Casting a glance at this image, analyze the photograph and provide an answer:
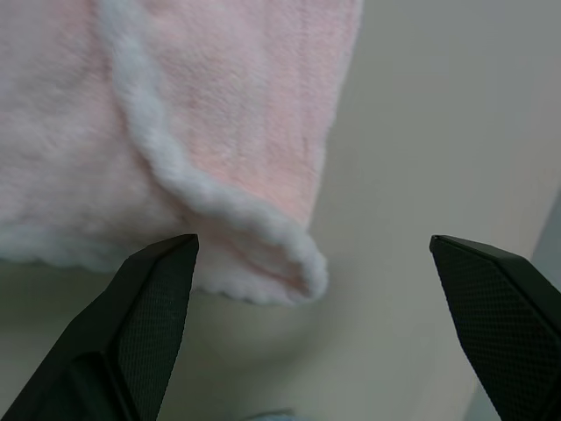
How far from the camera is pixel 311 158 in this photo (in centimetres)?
13.3

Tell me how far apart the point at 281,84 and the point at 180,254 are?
6.6 cm

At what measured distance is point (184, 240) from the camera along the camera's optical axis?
0.087 metres

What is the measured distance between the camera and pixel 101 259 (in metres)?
0.090

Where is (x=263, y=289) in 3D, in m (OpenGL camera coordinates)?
(-0.004, -0.028, -0.124)

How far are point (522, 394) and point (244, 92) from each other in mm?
98

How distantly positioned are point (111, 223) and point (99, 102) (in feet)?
0.100

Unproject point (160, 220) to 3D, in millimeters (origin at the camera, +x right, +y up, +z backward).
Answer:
(-30, -3, -91)

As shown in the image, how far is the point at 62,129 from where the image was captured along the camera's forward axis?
81 mm

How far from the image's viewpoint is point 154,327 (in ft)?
0.230

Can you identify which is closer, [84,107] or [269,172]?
[84,107]

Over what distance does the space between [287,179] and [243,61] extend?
0.140 feet

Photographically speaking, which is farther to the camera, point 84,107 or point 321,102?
point 321,102

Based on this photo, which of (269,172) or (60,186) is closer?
(60,186)

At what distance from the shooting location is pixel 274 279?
12.5cm

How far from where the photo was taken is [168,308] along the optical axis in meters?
0.078

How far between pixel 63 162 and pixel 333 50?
0.322 feet

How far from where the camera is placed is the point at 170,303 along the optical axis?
0.079m

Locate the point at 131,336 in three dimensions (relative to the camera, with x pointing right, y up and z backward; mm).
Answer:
(-25, -22, -61)

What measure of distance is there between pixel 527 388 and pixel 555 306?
0.055ft

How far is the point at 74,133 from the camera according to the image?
0.267ft
